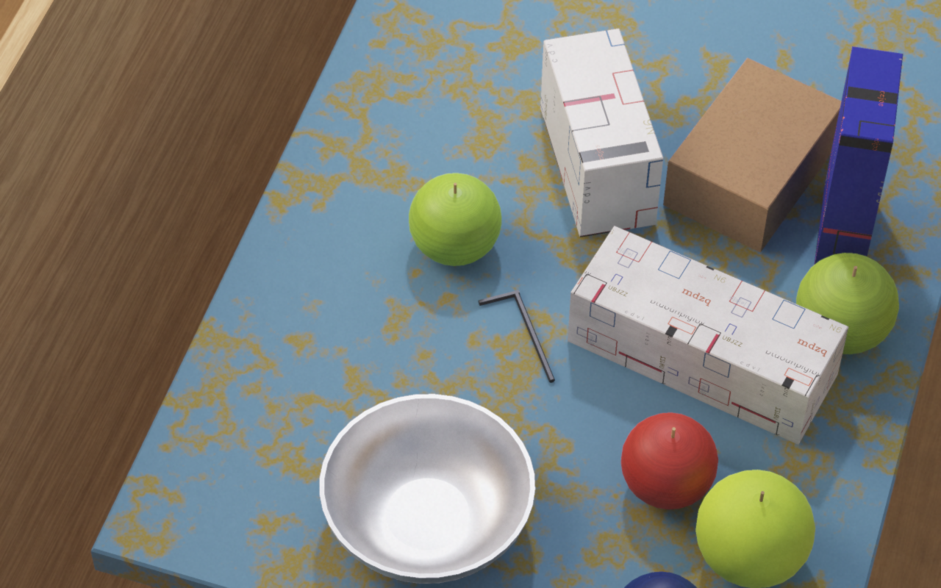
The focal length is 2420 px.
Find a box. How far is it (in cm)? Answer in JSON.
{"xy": [752, 154], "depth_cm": 184.2}
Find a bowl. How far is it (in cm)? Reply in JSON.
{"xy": [427, 488], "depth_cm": 172.3}
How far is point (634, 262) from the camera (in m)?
1.77
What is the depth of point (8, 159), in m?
1.75
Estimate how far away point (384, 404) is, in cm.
171.7
